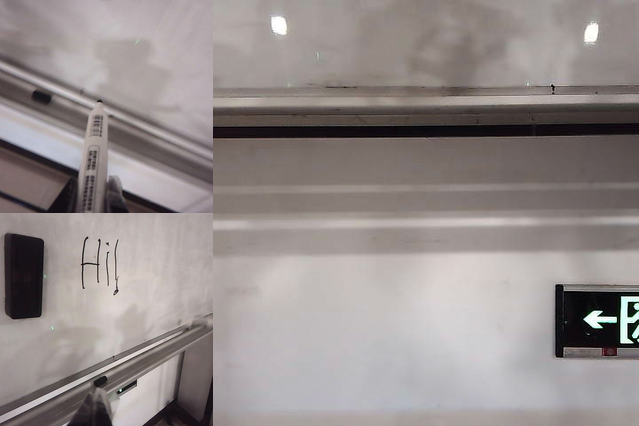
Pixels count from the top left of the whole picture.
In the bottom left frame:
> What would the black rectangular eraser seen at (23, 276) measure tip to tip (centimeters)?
Approximately 12.5 cm
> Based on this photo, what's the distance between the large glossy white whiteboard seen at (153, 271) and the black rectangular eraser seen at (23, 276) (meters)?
Approximately 0.349 m
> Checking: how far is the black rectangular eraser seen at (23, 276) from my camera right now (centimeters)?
Approximately 30.5 cm
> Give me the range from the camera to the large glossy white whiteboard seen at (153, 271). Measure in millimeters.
Approximately 545 mm
